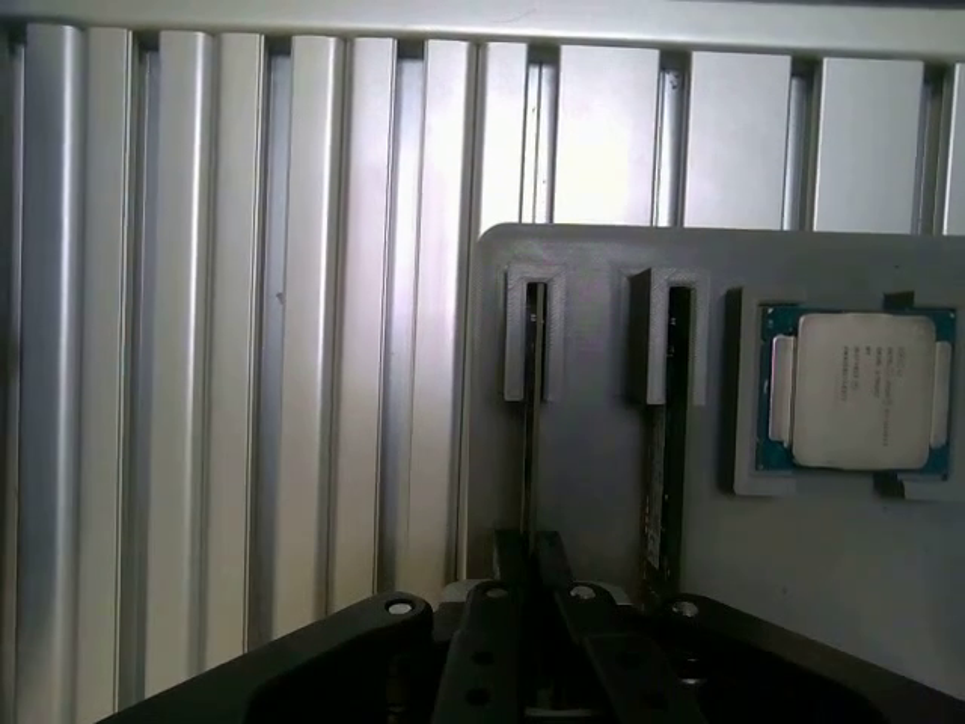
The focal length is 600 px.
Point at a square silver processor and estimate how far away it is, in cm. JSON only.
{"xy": [866, 388], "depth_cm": 16.0}
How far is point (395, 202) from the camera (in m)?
0.18
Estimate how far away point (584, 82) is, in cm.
17.8
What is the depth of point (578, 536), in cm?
17.5
